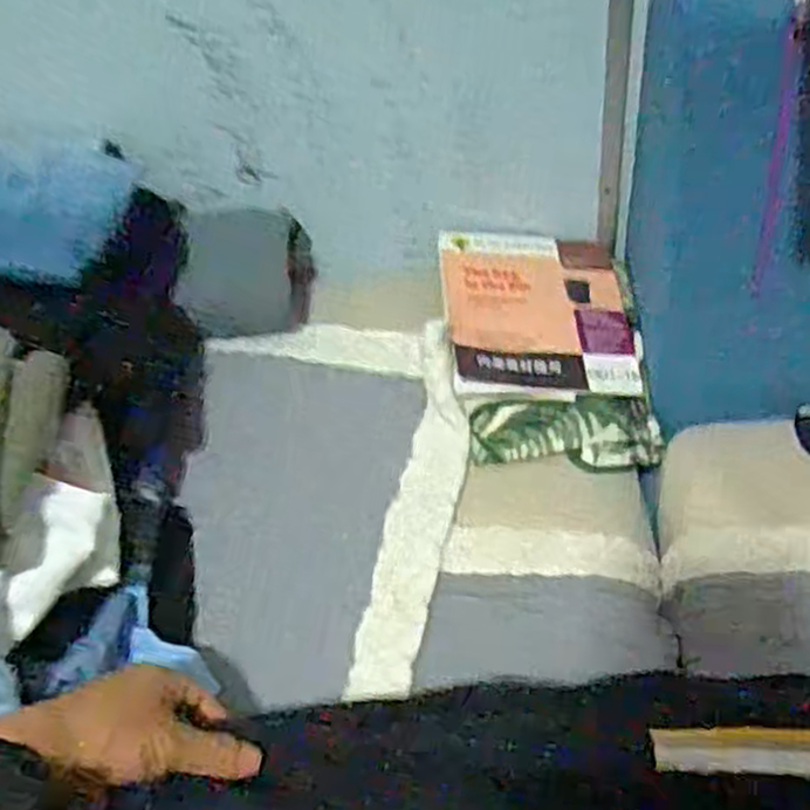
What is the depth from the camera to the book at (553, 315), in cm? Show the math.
Edge pixels: (447, 333), (638, 333)
Real span parallel to the image plane ≈ 17.3 cm
Span in pixels = 638 - 447 = 191 px
Focal length ≈ 910 px
Depth = focal length × real span / span in pixels = 910 × 17.3 / 191 = 82.4 cm
